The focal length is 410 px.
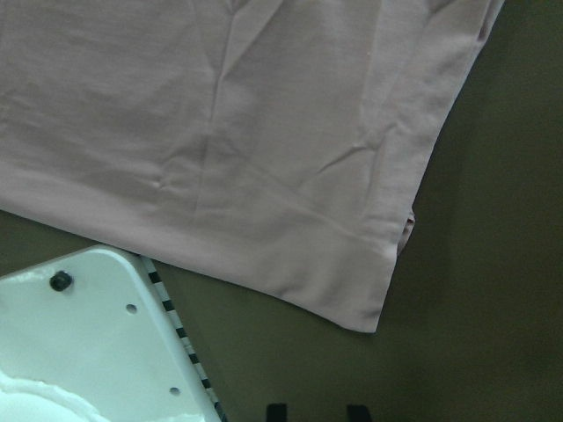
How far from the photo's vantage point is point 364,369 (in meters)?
0.306

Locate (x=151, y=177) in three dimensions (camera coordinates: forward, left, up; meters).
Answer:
(0.277, 0.089, 0.022)

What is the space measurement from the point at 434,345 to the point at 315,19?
0.771 feet

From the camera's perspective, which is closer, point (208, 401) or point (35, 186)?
point (35, 186)

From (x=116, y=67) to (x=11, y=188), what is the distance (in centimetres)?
11.7

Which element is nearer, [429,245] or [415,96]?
[415,96]

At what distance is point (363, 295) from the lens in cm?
28.3

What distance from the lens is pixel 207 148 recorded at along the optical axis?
0.268 metres

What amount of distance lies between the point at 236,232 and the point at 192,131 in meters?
0.074

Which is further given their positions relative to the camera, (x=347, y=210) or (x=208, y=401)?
(x=208, y=401)

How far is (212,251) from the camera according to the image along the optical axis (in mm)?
288

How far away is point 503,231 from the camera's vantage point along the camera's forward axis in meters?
0.265

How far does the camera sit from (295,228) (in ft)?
0.911

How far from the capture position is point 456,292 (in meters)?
0.281

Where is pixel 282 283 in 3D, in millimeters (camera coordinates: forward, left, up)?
(290, 0, -53)

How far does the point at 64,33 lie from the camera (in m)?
0.259

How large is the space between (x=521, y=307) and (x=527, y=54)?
164mm

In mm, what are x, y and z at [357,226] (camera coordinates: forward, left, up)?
(271, -50, -11)

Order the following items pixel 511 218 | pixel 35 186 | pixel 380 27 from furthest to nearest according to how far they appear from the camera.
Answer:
pixel 35 186
pixel 511 218
pixel 380 27

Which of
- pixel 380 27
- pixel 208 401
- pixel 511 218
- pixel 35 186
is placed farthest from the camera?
pixel 208 401

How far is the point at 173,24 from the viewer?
250 mm

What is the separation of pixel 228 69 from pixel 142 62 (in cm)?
5.6

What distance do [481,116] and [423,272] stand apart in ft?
0.353
